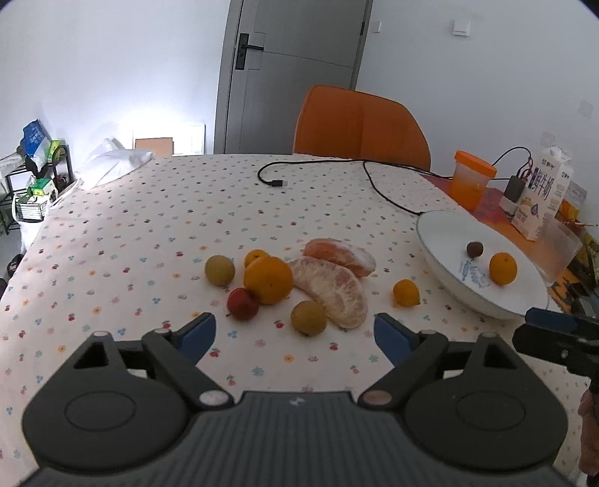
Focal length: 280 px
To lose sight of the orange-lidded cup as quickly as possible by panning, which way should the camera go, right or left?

left

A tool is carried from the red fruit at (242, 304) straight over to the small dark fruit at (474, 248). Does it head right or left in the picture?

right

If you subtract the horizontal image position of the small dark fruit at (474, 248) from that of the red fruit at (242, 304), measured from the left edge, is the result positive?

no

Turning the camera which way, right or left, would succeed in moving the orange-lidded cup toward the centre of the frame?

right

